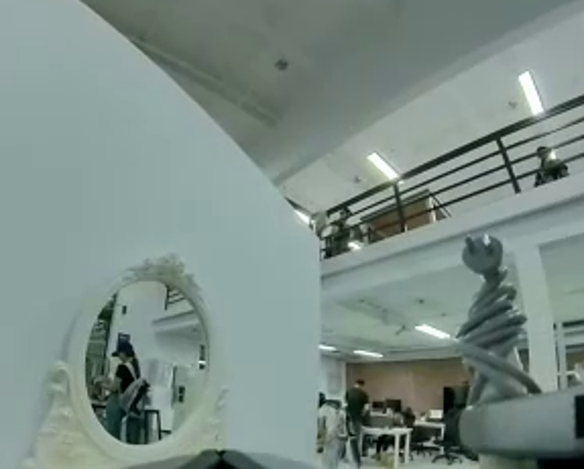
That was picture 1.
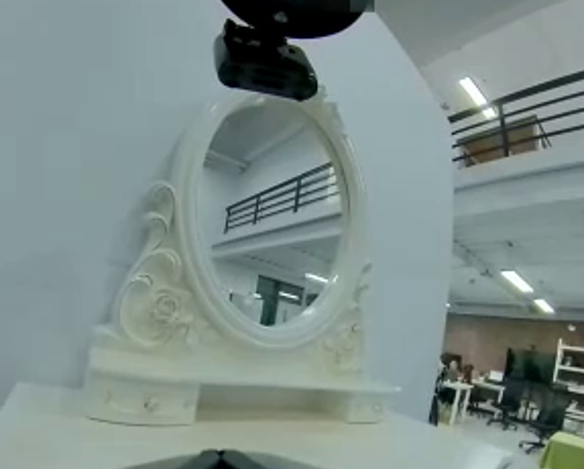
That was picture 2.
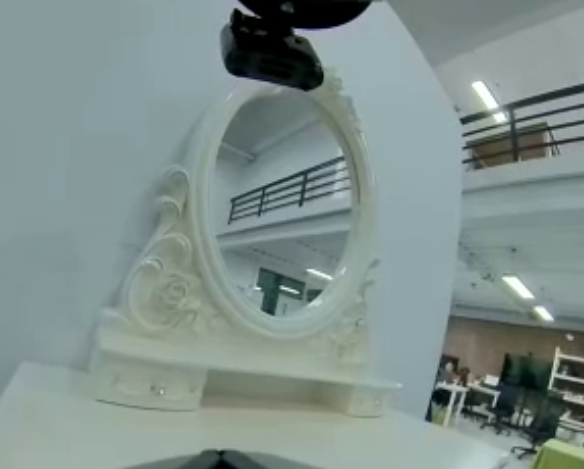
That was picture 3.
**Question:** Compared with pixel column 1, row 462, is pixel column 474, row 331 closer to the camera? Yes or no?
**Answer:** No

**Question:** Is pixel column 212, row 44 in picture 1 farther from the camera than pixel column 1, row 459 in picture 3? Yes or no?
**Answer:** Yes

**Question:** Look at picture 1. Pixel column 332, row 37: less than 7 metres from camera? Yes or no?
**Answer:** Yes

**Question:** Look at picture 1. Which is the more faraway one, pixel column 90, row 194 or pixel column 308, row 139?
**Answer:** pixel column 308, row 139

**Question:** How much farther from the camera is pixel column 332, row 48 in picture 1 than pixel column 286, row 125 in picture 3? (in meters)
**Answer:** 3.57

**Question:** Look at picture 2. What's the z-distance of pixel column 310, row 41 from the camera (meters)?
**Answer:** 0.93

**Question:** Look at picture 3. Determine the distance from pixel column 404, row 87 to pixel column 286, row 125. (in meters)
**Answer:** 0.65

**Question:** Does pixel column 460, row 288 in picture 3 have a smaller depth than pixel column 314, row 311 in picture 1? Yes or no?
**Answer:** No

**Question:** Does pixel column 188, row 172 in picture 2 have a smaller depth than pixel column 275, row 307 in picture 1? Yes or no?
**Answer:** Yes

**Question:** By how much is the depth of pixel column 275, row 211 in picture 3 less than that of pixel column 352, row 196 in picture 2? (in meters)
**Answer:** 0.14

